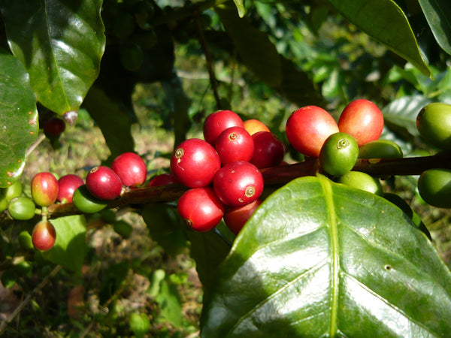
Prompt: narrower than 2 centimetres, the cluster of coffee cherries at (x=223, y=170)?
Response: no

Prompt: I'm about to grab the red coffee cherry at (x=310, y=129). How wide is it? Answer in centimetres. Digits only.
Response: 1.4

